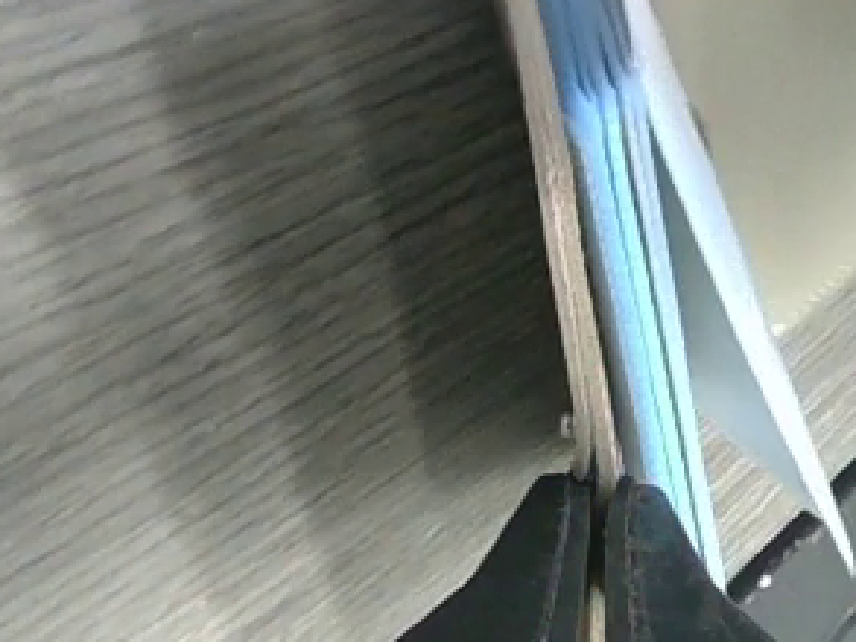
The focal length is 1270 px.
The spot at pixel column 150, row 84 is 0 centimeters above the table.
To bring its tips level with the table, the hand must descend 5 centimeters.
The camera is 13 centimeters above the table.
